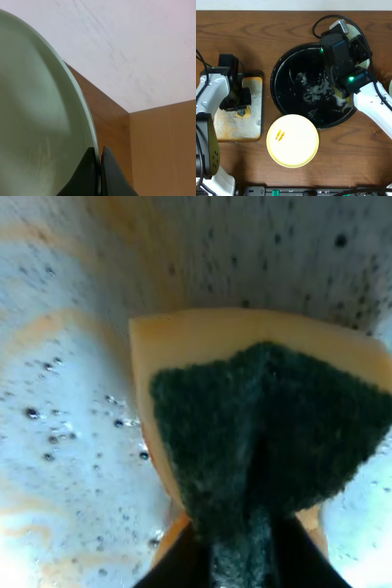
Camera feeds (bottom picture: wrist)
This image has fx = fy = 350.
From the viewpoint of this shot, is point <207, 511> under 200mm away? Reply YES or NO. YES
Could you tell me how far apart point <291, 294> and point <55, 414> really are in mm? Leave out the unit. 71
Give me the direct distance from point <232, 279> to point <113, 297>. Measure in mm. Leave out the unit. 29
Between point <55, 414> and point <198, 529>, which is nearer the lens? point <198, 529>
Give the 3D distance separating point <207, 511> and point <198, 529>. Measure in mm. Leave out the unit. 4
